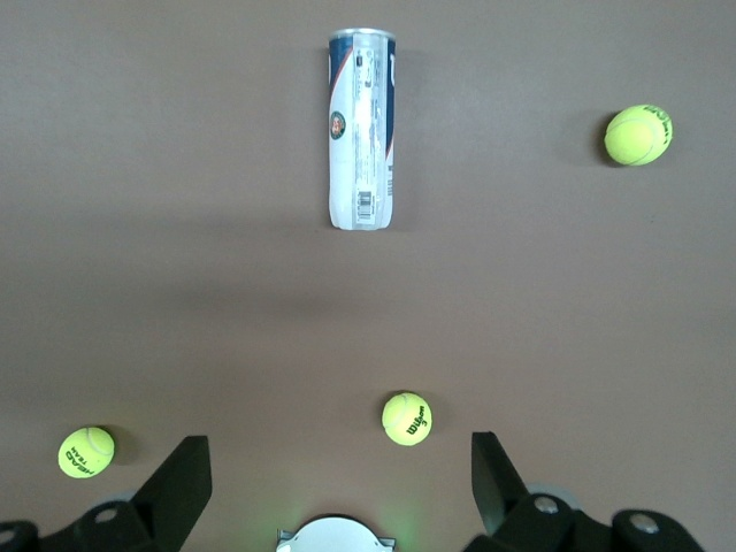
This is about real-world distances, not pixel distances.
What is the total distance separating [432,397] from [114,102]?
0.567 m

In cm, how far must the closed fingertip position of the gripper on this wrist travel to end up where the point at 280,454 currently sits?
56.3

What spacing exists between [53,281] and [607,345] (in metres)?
0.768

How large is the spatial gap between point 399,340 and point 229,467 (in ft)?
1.091

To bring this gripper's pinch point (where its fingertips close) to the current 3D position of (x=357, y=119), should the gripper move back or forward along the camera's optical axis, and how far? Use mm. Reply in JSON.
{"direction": "forward", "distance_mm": 315}

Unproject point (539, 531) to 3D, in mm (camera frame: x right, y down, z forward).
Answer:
(36, 54, 94)

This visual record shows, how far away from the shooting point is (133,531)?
3.80 inches

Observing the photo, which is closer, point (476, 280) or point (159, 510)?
point (159, 510)

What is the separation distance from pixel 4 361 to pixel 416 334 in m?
0.592

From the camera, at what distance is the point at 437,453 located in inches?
26.26

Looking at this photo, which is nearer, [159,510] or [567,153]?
[159,510]

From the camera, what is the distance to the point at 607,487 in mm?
677

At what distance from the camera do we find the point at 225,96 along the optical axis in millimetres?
536

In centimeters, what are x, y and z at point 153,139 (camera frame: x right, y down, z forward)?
(-27.0, -17.2, 54.9)

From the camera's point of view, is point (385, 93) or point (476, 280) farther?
point (476, 280)

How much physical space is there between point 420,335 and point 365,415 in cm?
14.9

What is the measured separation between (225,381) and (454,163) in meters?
0.436

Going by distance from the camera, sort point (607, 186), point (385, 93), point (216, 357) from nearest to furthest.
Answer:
point (385, 93)
point (607, 186)
point (216, 357)

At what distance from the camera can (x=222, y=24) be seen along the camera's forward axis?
1.687 feet

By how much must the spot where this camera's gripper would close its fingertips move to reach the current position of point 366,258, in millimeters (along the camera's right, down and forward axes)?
(5, -86, 425)

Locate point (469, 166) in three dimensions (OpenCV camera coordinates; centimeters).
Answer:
(12.4, -14.0, 55.6)

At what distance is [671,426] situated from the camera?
64.8cm

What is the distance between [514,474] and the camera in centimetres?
12.0

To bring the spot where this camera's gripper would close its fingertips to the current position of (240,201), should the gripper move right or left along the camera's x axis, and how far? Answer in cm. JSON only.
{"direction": "left", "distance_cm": 15.6}

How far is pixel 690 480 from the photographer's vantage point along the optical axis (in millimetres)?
671

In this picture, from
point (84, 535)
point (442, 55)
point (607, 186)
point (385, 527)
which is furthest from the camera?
point (385, 527)

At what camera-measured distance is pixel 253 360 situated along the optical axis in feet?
2.066
